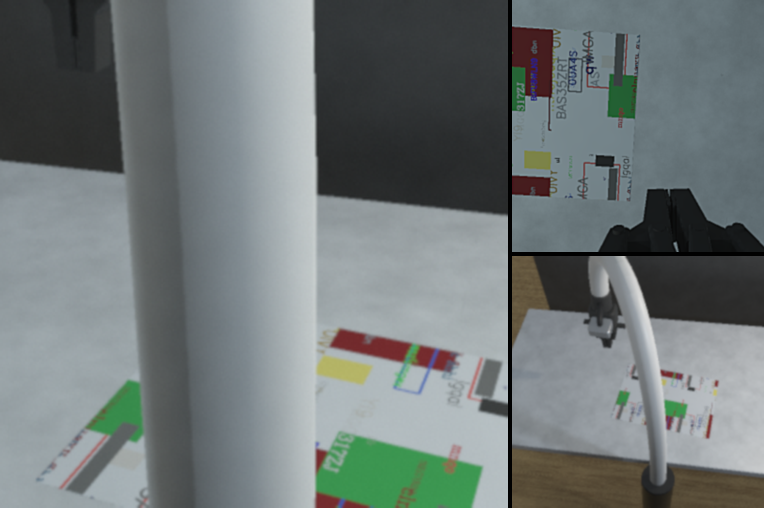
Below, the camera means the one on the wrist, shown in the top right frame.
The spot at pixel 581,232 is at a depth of 34.9 centimetres.
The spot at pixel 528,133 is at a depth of 33.0 centimetres.
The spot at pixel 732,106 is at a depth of 31.7 centimetres.
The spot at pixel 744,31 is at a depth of 30.2 centimetres.
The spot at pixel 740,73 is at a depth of 31.0 centimetres.
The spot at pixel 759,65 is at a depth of 30.7 centimetres.
